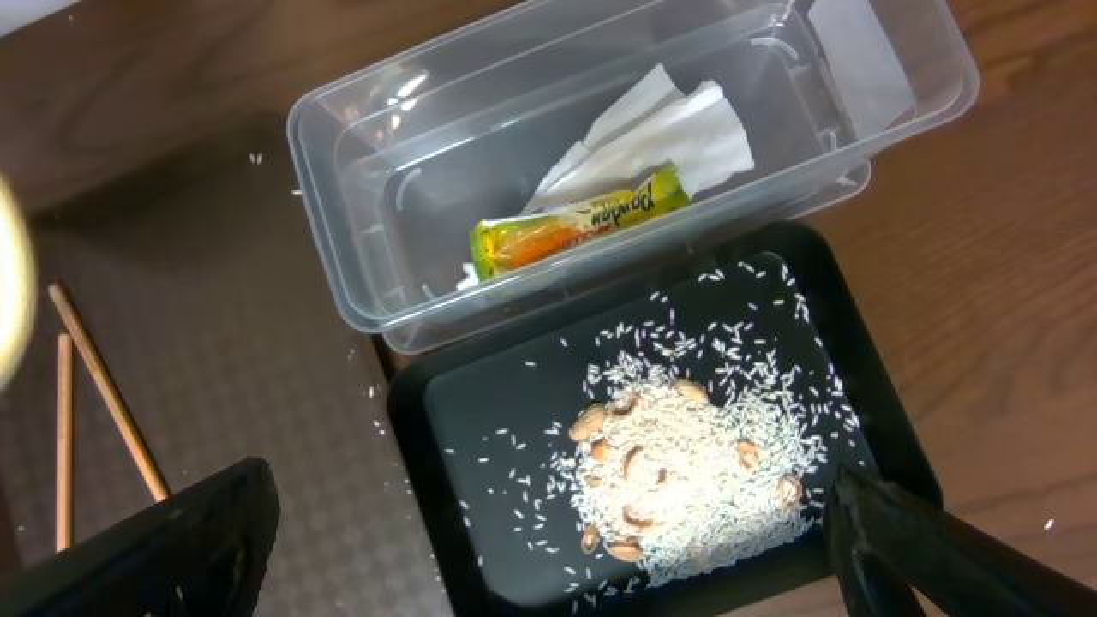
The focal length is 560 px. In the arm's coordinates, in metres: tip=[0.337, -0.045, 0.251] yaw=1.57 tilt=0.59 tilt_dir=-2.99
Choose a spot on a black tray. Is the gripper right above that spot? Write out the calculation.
Black tray: at (497, 448)
Going straight down, the gripper lands at: (588, 426)
Error right in the picture ≈ -0.057 m
Error up in the picture ≈ -0.014 m
Picture right, in the arm's axes = (cos(yaw), sin(yaw)) = (cos(1.57), sin(1.57)) = (0.001, 1.000)
Picture up, in the arm's axes = (-sin(yaw), cos(yaw)) = (-1.000, 0.001)
Move = error right × picture right + error up × picture up = -0.057 × (0.001, 1.000) + (-0.014) × (-1.000, 0.001) = (0.014, -0.057) m
Target = tip + move = (0.337, -0.045) + (0.014, -0.057) = (0.351, -0.102) m
Distance to move = √(0.014² + (-0.057)²) = 0.059 m
Lined up (within 0.02 m)? 0.059 ≥ 0.02, so no
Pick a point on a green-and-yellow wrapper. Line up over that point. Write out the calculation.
Green-and-yellow wrapper: at (583, 218)
Going straight down, the gripper lands at: (588, 426)
Error right in the picture ≈ -0.001 m
Error up in the picture ≈ 0.123 m
Picture right, in the arm's axes = (cos(yaw), sin(yaw)) = (cos(1.57), sin(1.57)) = (0.001, 1.000)
Picture up, in the arm's axes = (-sin(yaw), cos(yaw)) = (-1.000, 0.001)
Move = error right × picture right + error up × picture up = -0.001 × (0.001, 1.000) + 0.123 × (-1.000, 0.001) = (-0.123, -0.001) m
Target = tip + move = (0.337, -0.045) + (-0.123, -0.001) = (0.214, -0.046) m
Distance to move = √((-0.123)² + (-0.001)²) = 0.123 m
Lined up already (within 0.02 m)? 0.123 ≥ 0.02, so no
